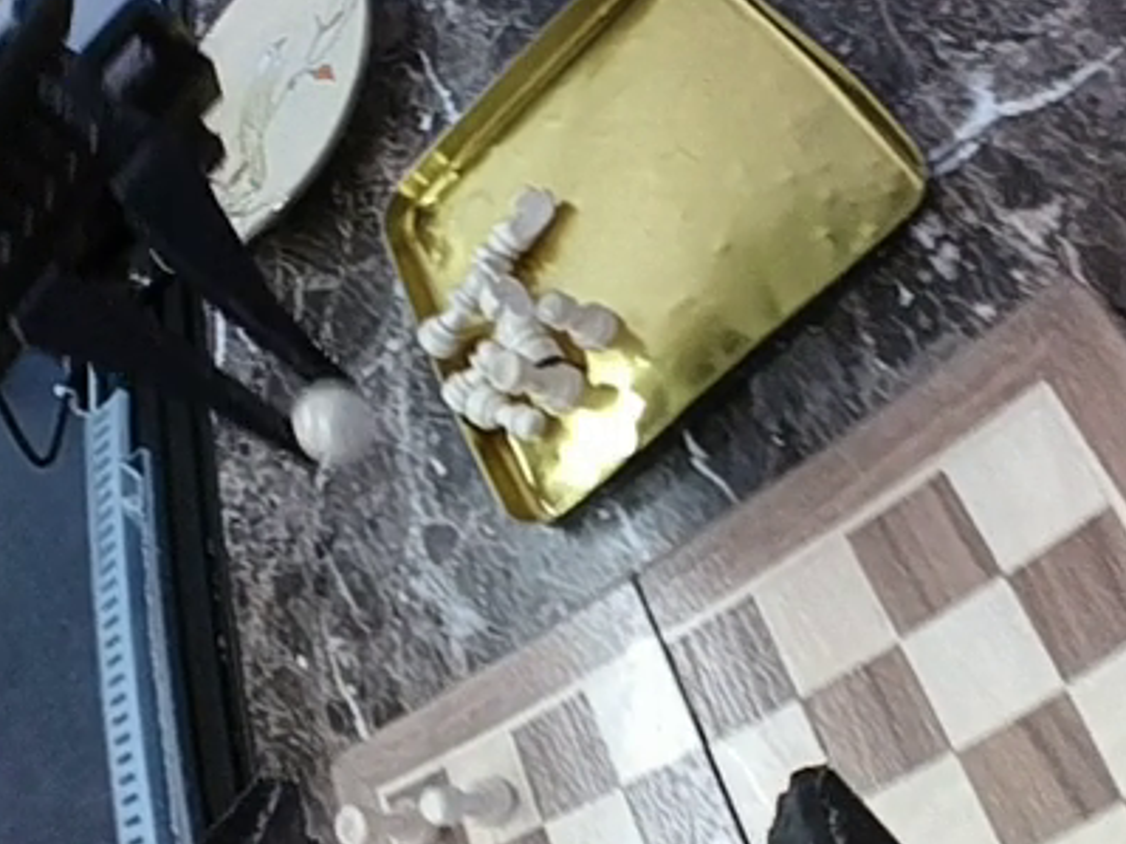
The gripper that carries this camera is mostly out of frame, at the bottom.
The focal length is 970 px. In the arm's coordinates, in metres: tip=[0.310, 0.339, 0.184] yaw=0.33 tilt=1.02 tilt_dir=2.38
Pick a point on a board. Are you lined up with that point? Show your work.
Board: at (1008, 611)
Going straight down, the gripper lands at: (924, 752)
Error right in the picture: about 0.023 m
Error up in the picture: about 0.030 m
Picture right, in the arm's axes = (cos(yaw), sin(yaw)) = (cos(0.33), sin(0.33)) = (0.946, 0.324)
Picture up, in the arm's axes = (-sin(yaw), cos(yaw)) = (-0.324, 0.946)
Move = error right * picture right + error up * picture up = 0.023 * (0.946, 0.324) + 0.030 * (-0.324, 0.946) = (0.012, 0.036) m
New position = tip + move = (0.310, 0.339) + (0.012, 0.036) = (0.322, 0.375) m
Length of the move = sqrt(0.012^2 + 0.036^2) = 0.038 m
Lined up (within 0.02 m)? 0.038 >= 0.02, so no
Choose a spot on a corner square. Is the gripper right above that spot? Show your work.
Corner square: at (983, 667)
Going straight down, the gripper lands at: (924, 752)
Error right in the picture: about 0.016 m
Error up in the picture: about 0.018 m
Picture right, in the arm's axes = (cos(yaw), sin(yaw)) = (cos(0.33), sin(0.33)) = (0.946, 0.324)
Picture up, in the arm's axes = (-sin(yaw), cos(yaw)) = (-0.324, 0.946)
Move = error right * picture right + error up * picture up = 0.016 * (0.946, 0.324) + 0.018 * (-0.324, 0.946) = (0.009, 0.022) m
New position = tip + move = (0.310, 0.339) + (0.009, 0.022) = (0.319, 0.361) m
Length of the move = sqrt(0.009^2 + 0.022^2) = 0.024 m
Lined up (within 0.02 m)? 0.024 >= 0.02, so no
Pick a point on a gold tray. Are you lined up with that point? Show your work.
Gold tray: at (715, 156)
Going straight down, the gripper lands at: (924, 752)
Error right in the picture: about -0.053 m
Error up in the picture: about 0.194 m
Picture right, in the arm's axes = (cos(yaw), sin(yaw)) = (cos(0.33), sin(0.33)) = (0.946, 0.324)
Picture up, in the arm's axes = (-sin(yaw), cos(yaw)) = (-0.324, 0.946)
Move = error right * picture right + error up * picture up = -0.053 * (0.946, 0.324) + 0.194 * (-0.324, 0.946) = (-0.113, 0.166) m
New position = tip + move = (0.310, 0.339) + (-0.113, 0.166) = (0.197, 0.505) m
Length of the move = sqrt((-0.113)^2 + 0.166^2) = 0.201 m
Lined up (within 0.02 m)? 0.201 >= 0.02, so no
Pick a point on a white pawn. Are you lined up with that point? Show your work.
White pawn: at (489, 805)
Going straight down, the gripper lands at: (924, 752)
Error right in the picture: about -0.126 m
Error up in the picture: about -0.013 m
Picture right, in the arm's axes = (cos(yaw), sin(yaw)) = (cos(0.33), sin(0.33)) = (0.946, 0.324)
Picture up, in the arm's axes = (-sin(yaw), cos(yaw)) = (-0.324, 0.946)
Move = error right * picture right + error up * picture up = -0.126 * (0.946, 0.324) + (-0.013) * (-0.324, 0.946) = (-0.115, -0.053) m
New position = tip + move = (0.310, 0.339) + (-0.115, -0.053) = (0.195, 0.286) m
Length of the move = sqrt((-0.115)^2 + (-0.053)^2) = 0.127 m
Lined up (within 0.02 m)? 0.127 >= 0.02, so no
